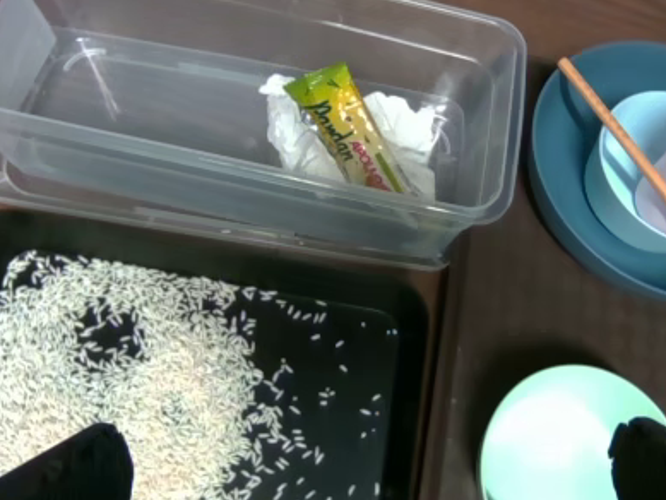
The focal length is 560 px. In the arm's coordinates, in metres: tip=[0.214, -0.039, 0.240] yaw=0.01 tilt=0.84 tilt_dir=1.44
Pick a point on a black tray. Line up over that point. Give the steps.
Black tray: pixel (423, 408)
Spot straight below the gripper: (299, 466)
Offset right in the picture ≈ 0.073 m
Offset up in the picture ≈ 0.033 m
Picture right, in the arm's axes = (cos(yaw), sin(yaw)) = (cos(0.01), sin(0.01)) = (1.000, 0.010)
Picture up, in the arm's axes = (-sin(yaw), cos(yaw)) = (-0.010, 1.000)
Move = offset right × picture right + offset up × picture up = 0.073 × (1.000, 0.010) + 0.033 × (-0.010, 1.000) = (0.073, 0.034) m
Target = tip + move = (0.214, -0.039) + (0.073, 0.034) = (0.287, -0.005) m
Length of the move = √(0.073² + 0.034²) = 0.081 m
Lined up before the move (within 0.02 m)? 0.081 ≥ 0.02, so no
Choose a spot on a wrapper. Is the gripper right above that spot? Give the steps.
Wrapper: pixel (355, 130)
Spot straight below the gripper: (299, 466)
Offset right in the picture ≈ 0.024 m
Offset up in the picture ≈ 0.198 m
Picture right, in the arm's axes = (cos(yaw), sin(yaw)) = (cos(0.01), sin(0.01)) = (1.000, 0.010)
Picture up, in the arm's axes = (-sin(yaw), cos(yaw)) = (-0.010, 1.000)
Move = offset right × picture right + offset up × picture up = 0.024 × (1.000, 0.010) + 0.198 × (-0.010, 1.000) = (0.022, 0.198) m
Target = tip + move = (0.214, -0.039) + (0.022, 0.198) = (0.236, 0.159) m
Length of the move = √(0.022² + 0.198²) = 0.199 m
Lined up (within 0.02 m)? 0.199 ≥ 0.02, so no
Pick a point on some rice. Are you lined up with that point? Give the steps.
Rice: pixel (124, 391)
Spot straight below the gripper: (299, 466)
Offset right in the picture ≈ -0.104 m
Offset up in the picture ≈ 0.040 m
Picture right, in the arm's axes = (cos(yaw), sin(yaw)) = (cos(0.01), sin(0.01)) = (1.000, 0.010)
Picture up, in the arm's axes = (-sin(yaw), cos(yaw)) = (-0.010, 1.000)
Move = offset right × picture right + offset up × picture up = -0.104 × (1.000, 0.010) + 0.040 × (-0.010, 1.000) = (-0.104, 0.039) m
Target = tip + move = (0.214, -0.039) + (-0.104, 0.039) = (0.110, 0.000) m
Length of the move = √((-0.104)² + 0.039²) = 0.111 m
Lined up (within 0.02 m)? 0.111 ≥ 0.02, so no
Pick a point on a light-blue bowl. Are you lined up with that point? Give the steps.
Light-blue bowl: pixel (646, 125)
Spot straight below the gripper: (299, 466)
Offset right in the picture ≈ 0.230 m
Offset up in the picture ≈ 0.225 m
Picture right, in the arm's axes = (cos(yaw), sin(yaw)) = (cos(0.01), sin(0.01)) = (1.000, 0.010)
Picture up, in the arm's axes = (-sin(yaw), cos(yaw)) = (-0.010, 1.000)
Move = offset right × picture right + offset up × picture up = 0.230 × (1.000, 0.010) + 0.225 × (-0.010, 1.000) = (0.228, 0.227) m
Target = tip + move = (0.214, -0.039) + (0.228, 0.227) = (0.442, 0.188) m
Length of the move = √(0.228² + 0.227²) = 0.322 m
Lined up (within 0.02 m)? 0.322 ≥ 0.02, so no
